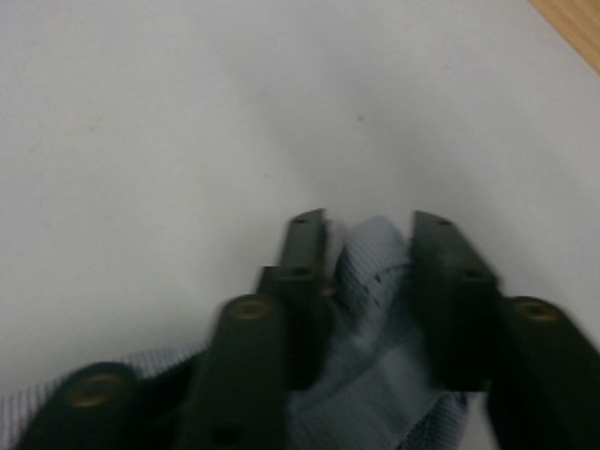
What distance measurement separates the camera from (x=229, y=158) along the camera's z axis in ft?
0.396

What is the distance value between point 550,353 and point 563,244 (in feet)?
0.237

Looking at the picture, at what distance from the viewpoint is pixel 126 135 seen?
12.1cm

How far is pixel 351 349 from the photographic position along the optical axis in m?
0.086

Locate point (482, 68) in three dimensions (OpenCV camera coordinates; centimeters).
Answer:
(6.2, -5.3, 13.3)

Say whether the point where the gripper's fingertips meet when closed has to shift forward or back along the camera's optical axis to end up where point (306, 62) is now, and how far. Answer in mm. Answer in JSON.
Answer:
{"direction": "forward", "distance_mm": 20}

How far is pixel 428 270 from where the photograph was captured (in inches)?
3.20

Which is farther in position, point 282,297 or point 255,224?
point 255,224

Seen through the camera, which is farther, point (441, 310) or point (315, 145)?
point (315, 145)

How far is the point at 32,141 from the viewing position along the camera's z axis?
0.393ft

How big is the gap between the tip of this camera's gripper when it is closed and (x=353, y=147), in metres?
0.032

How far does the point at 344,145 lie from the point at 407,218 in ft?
0.104

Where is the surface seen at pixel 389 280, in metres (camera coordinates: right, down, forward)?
(0.020, 0.012, 0.090)

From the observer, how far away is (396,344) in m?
0.085

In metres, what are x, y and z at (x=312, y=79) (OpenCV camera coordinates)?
(0.004, -0.046, 0.129)

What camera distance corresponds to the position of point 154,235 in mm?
113

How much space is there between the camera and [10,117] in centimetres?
12.2

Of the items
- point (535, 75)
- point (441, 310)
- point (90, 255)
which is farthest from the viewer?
point (535, 75)

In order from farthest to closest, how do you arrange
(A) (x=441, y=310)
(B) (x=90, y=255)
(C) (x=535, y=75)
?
(C) (x=535, y=75) > (B) (x=90, y=255) > (A) (x=441, y=310)

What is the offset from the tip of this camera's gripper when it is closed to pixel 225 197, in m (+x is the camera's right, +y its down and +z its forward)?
(-0.037, -0.014, 0.005)

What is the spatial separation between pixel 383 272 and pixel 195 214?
0.181 feet

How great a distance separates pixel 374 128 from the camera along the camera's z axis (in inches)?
4.93

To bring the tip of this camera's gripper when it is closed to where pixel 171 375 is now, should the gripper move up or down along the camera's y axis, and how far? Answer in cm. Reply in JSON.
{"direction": "down", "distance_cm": 1.8}

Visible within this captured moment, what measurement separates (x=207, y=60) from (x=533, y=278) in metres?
0.118

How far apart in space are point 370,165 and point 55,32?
0.106 metres

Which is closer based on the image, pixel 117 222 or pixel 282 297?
pixel 282 297

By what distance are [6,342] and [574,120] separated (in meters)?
0.177
